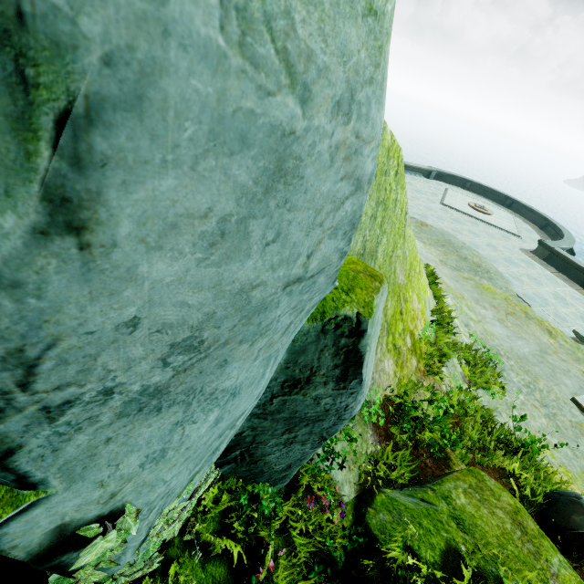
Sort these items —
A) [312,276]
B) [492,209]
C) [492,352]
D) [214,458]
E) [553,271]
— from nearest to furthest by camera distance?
[312,276] < [214,458] < [492,352] < [553,271] < [492,209]

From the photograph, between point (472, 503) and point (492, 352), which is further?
point (492, 352)

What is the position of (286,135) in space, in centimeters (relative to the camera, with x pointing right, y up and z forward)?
(-2, 45, 84)

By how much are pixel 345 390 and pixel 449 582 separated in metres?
2.56

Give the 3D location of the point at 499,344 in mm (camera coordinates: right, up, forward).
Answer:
(6276, -1586, 8828)

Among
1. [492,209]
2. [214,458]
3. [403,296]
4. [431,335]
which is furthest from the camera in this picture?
[492,209]

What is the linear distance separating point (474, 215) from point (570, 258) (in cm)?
626

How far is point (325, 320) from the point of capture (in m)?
2.31

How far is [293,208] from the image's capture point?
104 centimetres

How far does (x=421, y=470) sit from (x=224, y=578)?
3021 millimetres

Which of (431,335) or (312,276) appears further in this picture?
(431,335)

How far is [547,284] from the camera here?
49.2 feet

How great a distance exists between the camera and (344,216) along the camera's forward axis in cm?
129

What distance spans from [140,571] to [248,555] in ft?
3.40

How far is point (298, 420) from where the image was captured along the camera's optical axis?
9.41 ft

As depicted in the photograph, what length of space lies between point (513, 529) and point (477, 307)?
25.7 ft

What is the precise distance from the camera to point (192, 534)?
9.23 feet

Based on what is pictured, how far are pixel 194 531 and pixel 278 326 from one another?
8.59ft

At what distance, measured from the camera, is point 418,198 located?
20.8m

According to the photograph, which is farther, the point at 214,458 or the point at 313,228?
the point at 214,458

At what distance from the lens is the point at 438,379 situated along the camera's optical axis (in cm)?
581

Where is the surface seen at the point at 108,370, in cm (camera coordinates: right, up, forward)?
(-62, -27, 99)

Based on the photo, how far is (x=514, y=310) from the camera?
1075 centimetres
